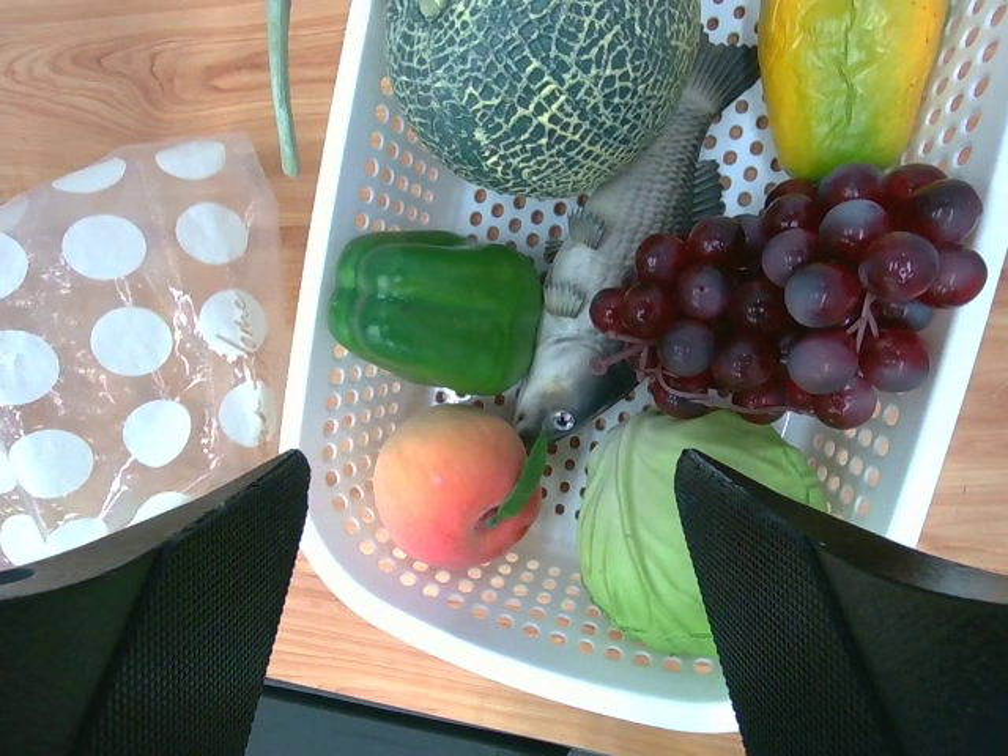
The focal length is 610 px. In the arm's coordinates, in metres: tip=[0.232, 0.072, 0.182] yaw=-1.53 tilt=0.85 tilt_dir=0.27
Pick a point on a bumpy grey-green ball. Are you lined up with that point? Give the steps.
Bumpy grey-green ball: pixel (533, 95)
Going straight down, the gripper lands at: (567, 409)
Offset right in the picture ≈ -0.002 m
Offset up in the picture ≈ 0.110 m
Picture right, in the arm's axes = (cos(yaw), sin(yaw)) = (cos(-1.53), sin(-1.53)) = (0.041, -0.999)
Picture up, in the arm's axes = (-sin(yaw), cos(yaw)) = (0.999, 0.041)
Move = offset right * picture right + offset up * picture up = -0.002 * (0.041, -0.999) + 0.110 * (0.999, 0.041) = (0.110, 0.007) m
Target = tip + move = (0.232, 0.072) + (0.110, 0.007) = (0.342, 0.079) m
Distance to move = sqrt(0.110^2 + 0.007^2) = 0.110 m
Lined up (within 0.02 m)? 0.110 >= 0.02, so no
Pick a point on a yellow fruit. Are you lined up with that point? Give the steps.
Yellow fruit: pixel (844, 63)
Going straight down, the gripper lands at: (567, 409)
Offset right in the picture ≈ 0.103 m
Offset up in the picture ≈ 0.132 m
Picture right, in the arm's axes = (cos(yaw), sin(yaw)) = (cos(-1.53), sin(-1.53)) = (0.041, -0.999)
Picture up, in the arm's axes = (-sin(yaw), cos(yaw)) = (0.999, 0.041)
Move = offset right * picture right + offset up * picture up = 0.103 * (0.041, -0.999) + 0.132 * (0.999, 0.041) = (0.136, -0.097) m
Target = tip + move = (0.232, 0.072) + (0.136, -0.097) = (0.368, -0.025) m
Distance to move = sqrt(0.136^2 + (-0.097)^2) = 0.167 m
Lined up (within 0.02 m)? 0.167 >= 0.02, so no
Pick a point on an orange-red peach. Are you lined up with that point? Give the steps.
Orange-red peach: pixel (449, 463)
Going straight down, the gripper lands at: (567, 409)
Offset right in the picture ≈ -0.044 m
Offset up in the picture ≈ -0.020 m
Picture right, in the arm's axes = (cos(yaw), sin(yaw)) = (cos(-1.53), sin(-1.53)) = (0.041, -0.999)
Picture up, in the arm's axes = (-sin(yaw), cos(yaw)) = (0.999, 0.041)
Move = offset right * picture right + offset up * picture up = -0.044 * (0.041, -0.999) + (-0.020) * (0.999, 0.041) = (-0.022, 0.043) m
Target = tip + move = (0.232, 0.072) + (-0.022, 0.043) = (0.210, 0.115) m
Distance to move = sqrt((-0.022)^2 + 0.043^2) = 0.048 m
Lined up (within 0.02 m)? 0.048 >= 0.02, so no
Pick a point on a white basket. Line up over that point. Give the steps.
White basket: pixel (515, 621)
Going straight down, the gripper lands at: (567, 409)
Offset right in the picture ≈ -0.019 m
Offset up in the picture ≈ -0.088 m
Picture right, in the arm's axes = (cos(yaw), sin(yaw)) = (cos(-1.53), sin(-1.53)) = (0.041, -0.999)
Picture up, in the arm's axes = (-sin(yaw), cos(yaw)) = (0.999, 0.041)
Move = offset right * picture right + offset up * picture up = -0.019 * (0.041, -0.999) + (-0.088) * (0.999, 0.041) = (-0.089, 0.015) m
Target = tip + move = (0.232, 0.072) + (-0.089, 0.015) = (0.143, 0.087) m
Distance to move = sqrt((-0.089)^2 + 0.015^2) = 0.090 m
Lined up to begin with (within 0.02 m)? 0.090 >= 0.02, so no
